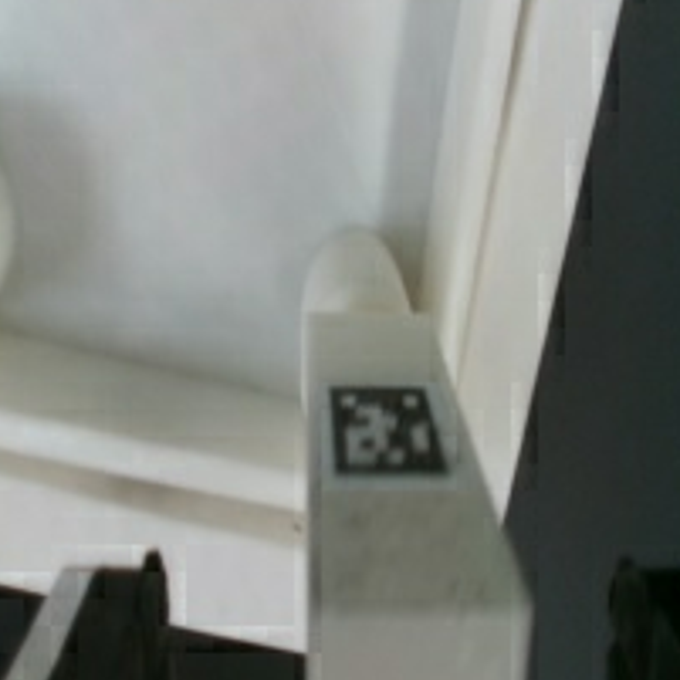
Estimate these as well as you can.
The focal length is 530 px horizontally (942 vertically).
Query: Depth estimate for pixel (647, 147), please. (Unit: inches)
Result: Its depth is about 6.4 in.
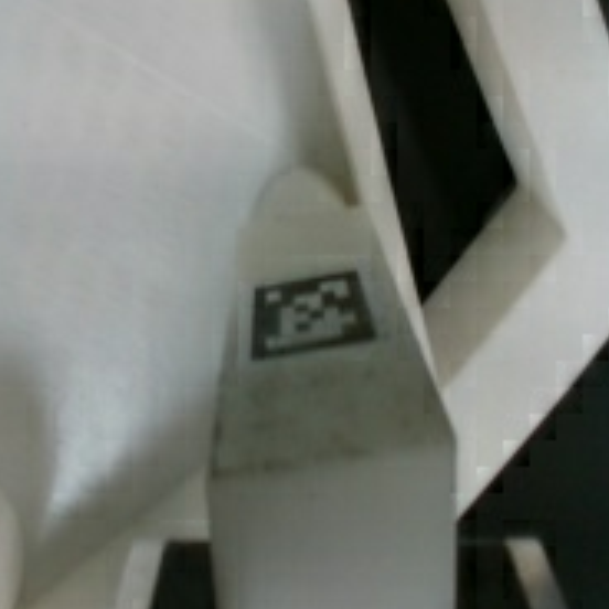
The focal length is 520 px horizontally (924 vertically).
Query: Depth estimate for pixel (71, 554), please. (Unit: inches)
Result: Its depth is about 6.4 in.
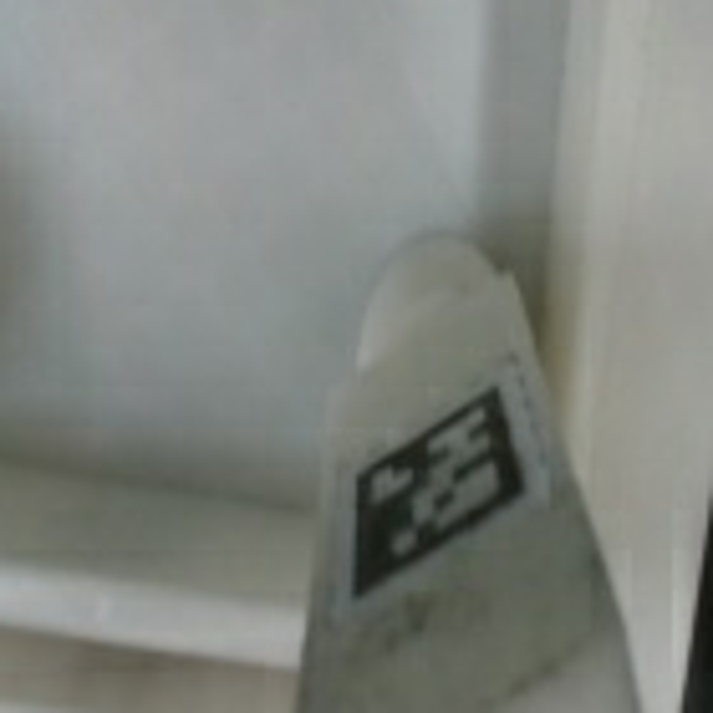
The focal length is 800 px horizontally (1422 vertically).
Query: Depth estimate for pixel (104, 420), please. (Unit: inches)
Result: Its depth is about 6.3 in.
